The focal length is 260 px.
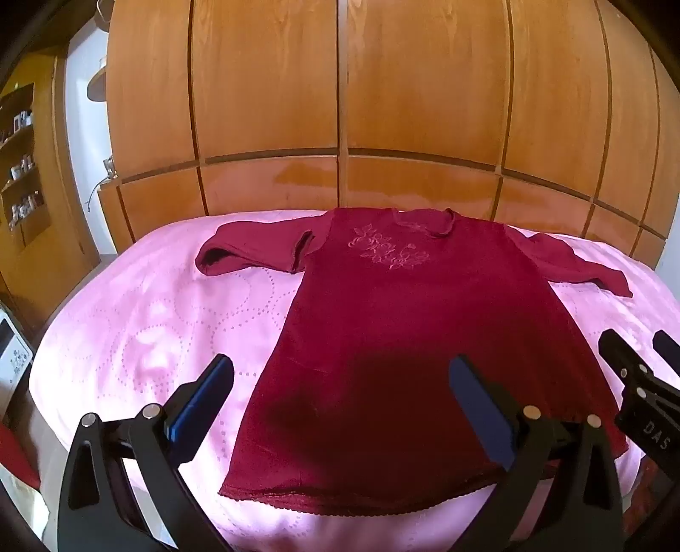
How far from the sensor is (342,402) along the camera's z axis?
22.9 centimetres

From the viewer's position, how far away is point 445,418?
208mm

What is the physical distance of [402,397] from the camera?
232 mm

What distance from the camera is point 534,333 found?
0.280 meters

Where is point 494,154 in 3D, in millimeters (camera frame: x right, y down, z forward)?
(420, -350, 559)

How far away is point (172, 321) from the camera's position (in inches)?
11.87

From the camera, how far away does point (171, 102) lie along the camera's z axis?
49.1 centimetres

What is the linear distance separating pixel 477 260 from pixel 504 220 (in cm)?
41.3

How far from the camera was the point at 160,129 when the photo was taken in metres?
0.540

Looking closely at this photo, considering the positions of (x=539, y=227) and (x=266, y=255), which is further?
(x=539, y=227)

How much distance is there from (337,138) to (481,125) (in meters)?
0.383

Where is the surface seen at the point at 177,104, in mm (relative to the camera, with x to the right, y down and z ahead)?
(-455, -503, 499)

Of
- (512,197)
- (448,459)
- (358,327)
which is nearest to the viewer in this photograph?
(448,459)

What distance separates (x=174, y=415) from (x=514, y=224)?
2.917ft

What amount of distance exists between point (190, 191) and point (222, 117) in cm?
25.3

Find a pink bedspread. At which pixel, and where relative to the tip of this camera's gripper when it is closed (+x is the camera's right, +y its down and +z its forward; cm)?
(140, 322), offset (-28.6, 2.1, 16.4)

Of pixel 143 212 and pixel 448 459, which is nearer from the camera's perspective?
pixel 448 459

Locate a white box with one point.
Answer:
[10, 352]

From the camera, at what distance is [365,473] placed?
0.163 metres
